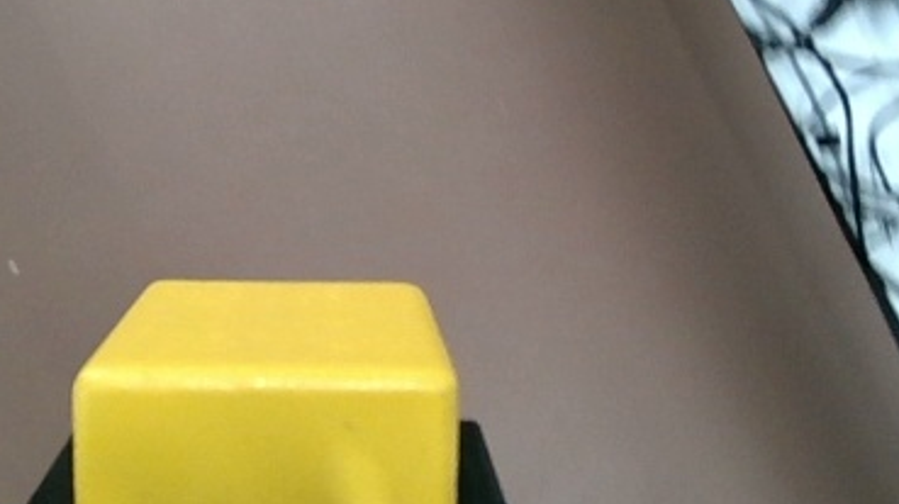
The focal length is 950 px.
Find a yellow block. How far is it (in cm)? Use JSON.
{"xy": [264, 427], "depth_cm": 11.9}
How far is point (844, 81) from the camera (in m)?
0.54
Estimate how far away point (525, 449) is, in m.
0.57
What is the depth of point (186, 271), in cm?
54.9
